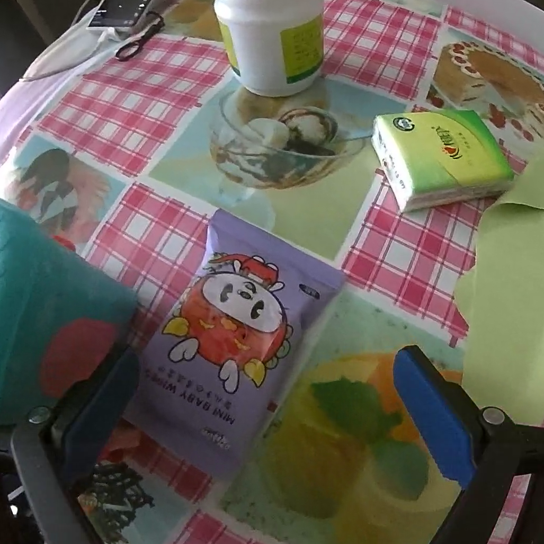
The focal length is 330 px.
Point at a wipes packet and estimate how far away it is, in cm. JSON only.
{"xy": [218, 361], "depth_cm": 11.6}
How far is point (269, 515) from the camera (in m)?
0.106
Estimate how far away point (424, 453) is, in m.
0.106
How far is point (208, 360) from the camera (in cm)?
11.6
